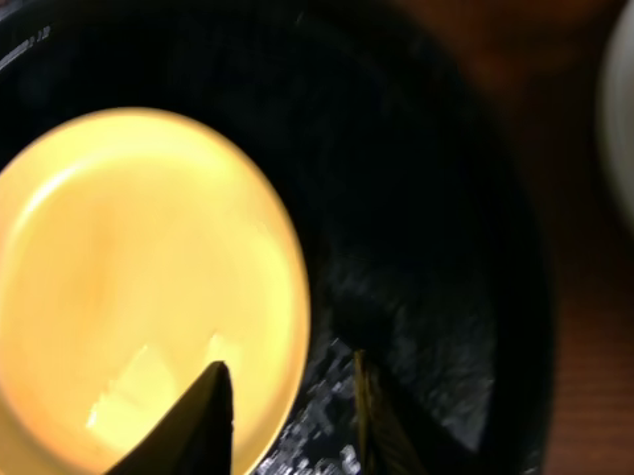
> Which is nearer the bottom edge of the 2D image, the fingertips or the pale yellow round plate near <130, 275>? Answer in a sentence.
The fingertips are closer to the bottom edge than the pale yellow round plate near <130, 275>.
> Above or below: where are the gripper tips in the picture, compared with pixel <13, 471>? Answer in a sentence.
The gripper tips appear above pixel <13, 471> in the picture.
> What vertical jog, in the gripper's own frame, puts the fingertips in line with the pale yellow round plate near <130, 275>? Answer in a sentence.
The up/down move of the end effector in its own frame that lines it up with the pale yellow round plate near <130, 275> is 3.4 cm down.
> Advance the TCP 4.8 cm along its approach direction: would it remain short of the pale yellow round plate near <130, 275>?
Yes
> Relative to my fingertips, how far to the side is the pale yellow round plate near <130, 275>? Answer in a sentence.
The sideways correction needed to align the end effector with the pale yellow round plate near <130, 275> is 7.6 cm left.
